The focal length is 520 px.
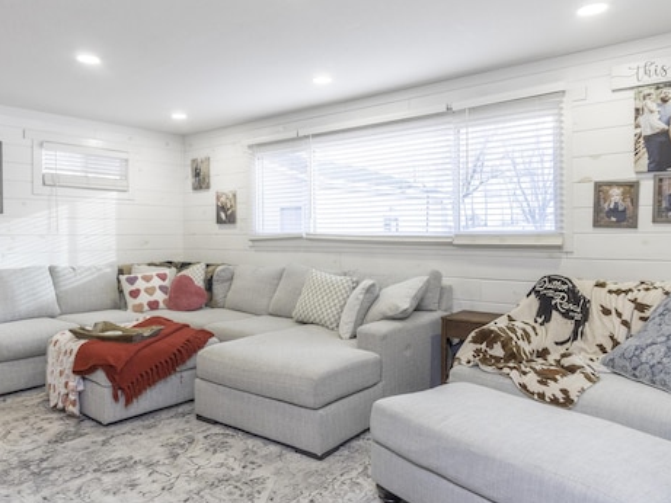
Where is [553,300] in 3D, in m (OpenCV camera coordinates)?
(1.24, 0.28, 3.08)

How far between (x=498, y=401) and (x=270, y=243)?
3.25 metres

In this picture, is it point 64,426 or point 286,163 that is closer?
point 64,426

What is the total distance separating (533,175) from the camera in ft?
11.7

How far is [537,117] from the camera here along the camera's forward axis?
3.54 metres

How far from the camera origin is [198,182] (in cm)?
571

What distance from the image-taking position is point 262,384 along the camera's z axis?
2.87 meters

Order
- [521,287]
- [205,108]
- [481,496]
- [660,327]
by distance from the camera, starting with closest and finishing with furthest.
[481,496] → [660,327] → [521,287] → [205,108]

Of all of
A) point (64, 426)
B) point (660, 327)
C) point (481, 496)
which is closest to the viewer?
point (481, 496)

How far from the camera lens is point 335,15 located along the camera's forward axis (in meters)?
2.73

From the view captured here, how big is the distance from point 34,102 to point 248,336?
2811 millimetres

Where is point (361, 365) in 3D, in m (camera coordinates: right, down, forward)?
(0.14, 0.65, 3.00)

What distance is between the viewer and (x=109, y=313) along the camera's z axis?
4.52m

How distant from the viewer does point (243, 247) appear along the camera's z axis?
5.33 meters

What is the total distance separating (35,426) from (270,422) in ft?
4.79

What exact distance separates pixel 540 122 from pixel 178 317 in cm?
315

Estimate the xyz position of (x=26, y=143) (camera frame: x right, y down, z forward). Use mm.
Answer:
(-2809, -986, 4526)

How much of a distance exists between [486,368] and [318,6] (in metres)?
2.03

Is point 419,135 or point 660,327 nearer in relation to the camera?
point 660,327

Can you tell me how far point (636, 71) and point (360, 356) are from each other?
2350 mm

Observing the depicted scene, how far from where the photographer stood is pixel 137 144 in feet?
17.7

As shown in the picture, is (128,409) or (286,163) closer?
(128,409)

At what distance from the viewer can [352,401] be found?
2.93m
